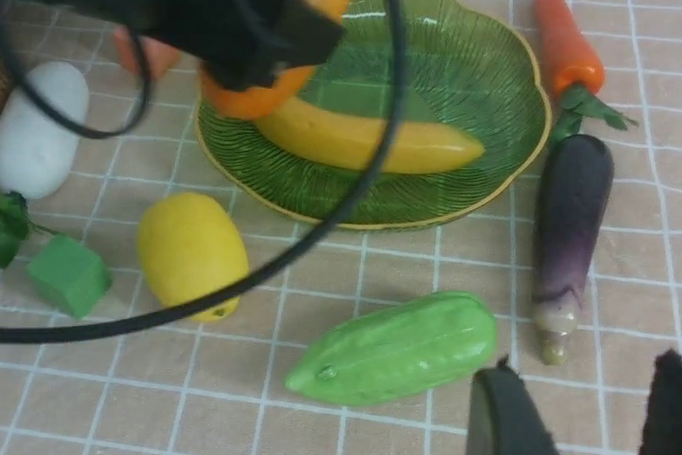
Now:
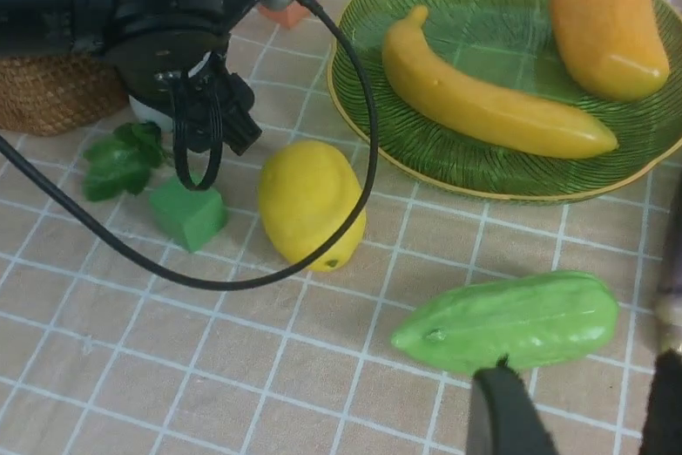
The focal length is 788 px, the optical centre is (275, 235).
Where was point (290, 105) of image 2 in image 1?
[163, 157]
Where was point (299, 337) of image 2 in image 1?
[197, 392]
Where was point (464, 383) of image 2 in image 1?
[364, 415]
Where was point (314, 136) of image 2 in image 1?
[190, 186]
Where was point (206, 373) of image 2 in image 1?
[106, 442]
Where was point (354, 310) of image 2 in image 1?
[249, 357]
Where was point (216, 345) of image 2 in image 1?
[114, 411]
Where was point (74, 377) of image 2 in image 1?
out of view
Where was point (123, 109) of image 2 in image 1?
out of view
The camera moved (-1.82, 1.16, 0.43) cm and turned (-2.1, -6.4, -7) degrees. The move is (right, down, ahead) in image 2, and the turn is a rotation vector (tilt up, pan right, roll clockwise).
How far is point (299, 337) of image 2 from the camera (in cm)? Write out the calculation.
In image 1: (197, 392)
Lens distortion: small
Without the rotation = (197, 392) rotated by (2.1, 6.4, 7) degrees = (269, 356)
Shift in x = 269 − 299 = -30 px
Pixels from centre = 269 − 275 = -6 px
Depth = (focal length × move right − pixels from centre × move ahead) / shift = (788 × (-1.82) − (-6) × 0.43) / (-30) = (-1434.16 − (-2.58)) / (-30) = -1431.58 / (-30) = 47.7 cm
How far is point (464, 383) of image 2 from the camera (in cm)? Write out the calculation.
In image 1: (364, 415)
Lens distortion: small
Without the rotation = (364, 415) rotated by (2.1, 6.4, 7) degrees = (432, 403)
Shift in x = 432 − 464 = -32 px
Pixels from centre = 432 − 275 = 157 px
Depth = (focal length × move right − pixels from centre × move ahead) / shift = (788 × (-1.82) − 157 × 0.43) / (-32) = (-1434.16 − 67.51) / (-32) = -1501.67 / (-32) = 46.9 cm
